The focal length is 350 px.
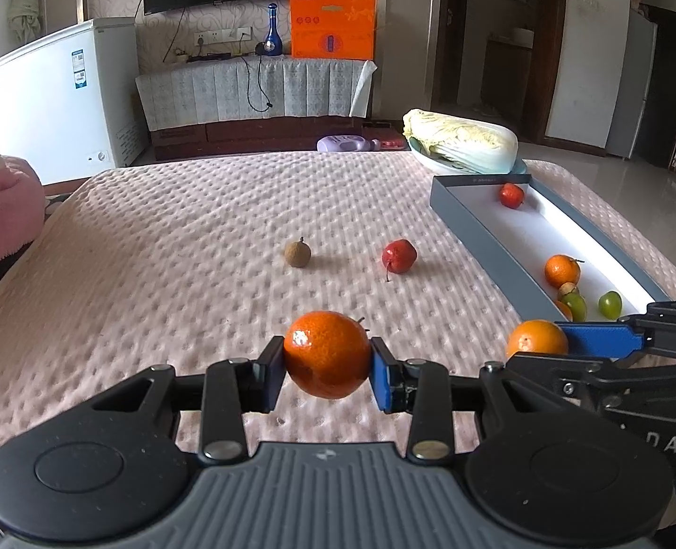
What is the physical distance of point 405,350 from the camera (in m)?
0.265

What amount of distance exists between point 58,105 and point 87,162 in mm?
369

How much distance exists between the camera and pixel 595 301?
0.306m

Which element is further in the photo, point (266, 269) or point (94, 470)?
point (266, 269)

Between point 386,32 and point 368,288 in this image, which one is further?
point 386,32

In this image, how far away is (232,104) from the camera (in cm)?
159.1

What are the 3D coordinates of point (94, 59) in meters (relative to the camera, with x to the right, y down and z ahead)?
(-1.126, -0.993, 1.103)

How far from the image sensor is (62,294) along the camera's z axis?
28.3cm

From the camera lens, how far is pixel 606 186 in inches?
76.10

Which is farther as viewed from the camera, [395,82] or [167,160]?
[395,82]

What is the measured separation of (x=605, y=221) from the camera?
1.473ft

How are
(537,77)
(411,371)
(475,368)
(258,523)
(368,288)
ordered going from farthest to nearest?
(537,77)
(368,288)
(475,368)
(411,371)
(258,523)

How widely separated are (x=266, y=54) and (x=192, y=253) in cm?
178.4

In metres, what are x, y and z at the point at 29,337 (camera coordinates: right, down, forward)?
(-0.293, 0.064, 0.235)

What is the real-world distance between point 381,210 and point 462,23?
342.5 cm

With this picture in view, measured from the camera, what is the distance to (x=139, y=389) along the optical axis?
0.085 m

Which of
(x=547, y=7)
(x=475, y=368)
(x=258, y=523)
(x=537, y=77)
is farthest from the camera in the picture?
(x=537, y=77)

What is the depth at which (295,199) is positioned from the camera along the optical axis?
1.464 ft

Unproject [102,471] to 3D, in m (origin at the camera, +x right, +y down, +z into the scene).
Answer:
(-0.042, 0.036, 0.046)

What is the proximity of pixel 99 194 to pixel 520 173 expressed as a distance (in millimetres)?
669

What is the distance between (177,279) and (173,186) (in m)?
0.222

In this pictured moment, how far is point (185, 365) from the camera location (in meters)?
0.243

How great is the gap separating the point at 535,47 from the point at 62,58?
3095 millimetres
